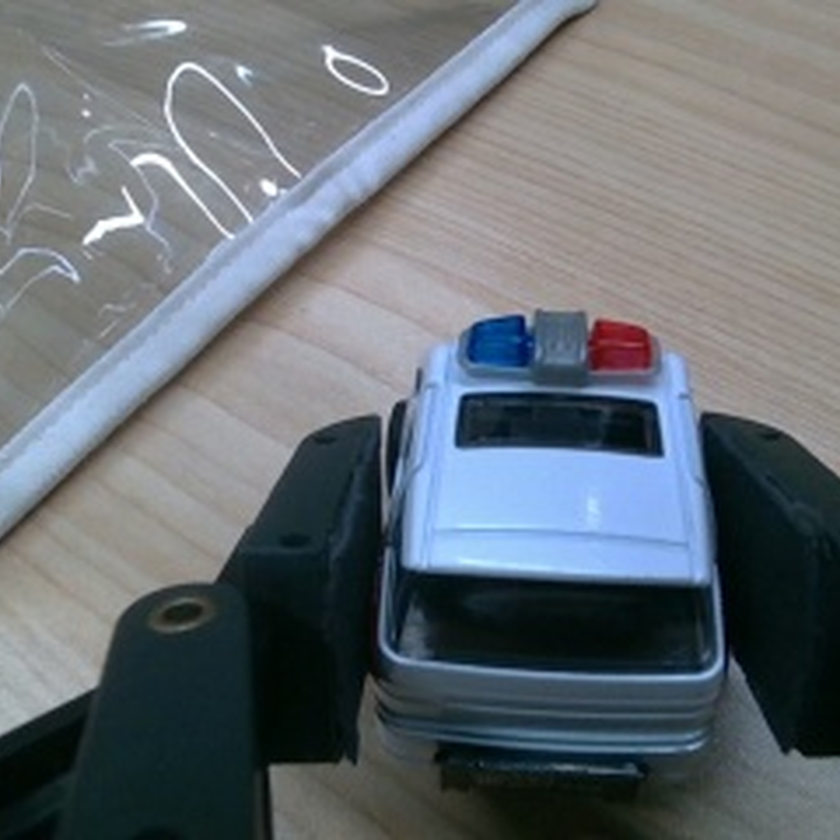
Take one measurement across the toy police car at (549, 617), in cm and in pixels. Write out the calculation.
Real size ≈ 5.0 cm
Edge pixels: (549, 313), (549, 785)
Size in pixels = 785 - 313 = 472 px
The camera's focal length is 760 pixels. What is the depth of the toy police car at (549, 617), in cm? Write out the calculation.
Distance from the camera = focal length · real size / size in pixels = 760 · 5.0 / 472 = 8.1 cm
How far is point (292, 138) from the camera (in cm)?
17.1
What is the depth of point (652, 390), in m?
0.086
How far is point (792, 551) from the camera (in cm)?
7.1
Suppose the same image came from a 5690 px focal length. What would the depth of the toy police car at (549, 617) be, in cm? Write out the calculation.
Distance from the camera = focal length · real size / size in pixels = 5690 · 5.0 / 472 = 60.3 cm
